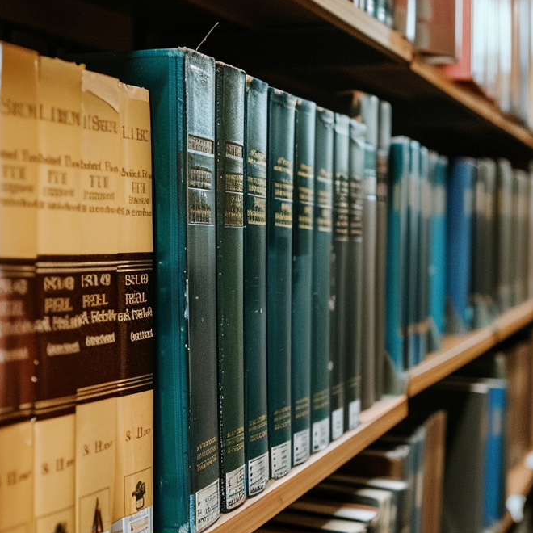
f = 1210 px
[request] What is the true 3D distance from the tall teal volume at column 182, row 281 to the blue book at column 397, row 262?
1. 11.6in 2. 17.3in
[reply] 2
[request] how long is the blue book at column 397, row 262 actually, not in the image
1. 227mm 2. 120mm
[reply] 1
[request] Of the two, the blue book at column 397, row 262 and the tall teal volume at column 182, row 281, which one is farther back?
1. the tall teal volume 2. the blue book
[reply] 2
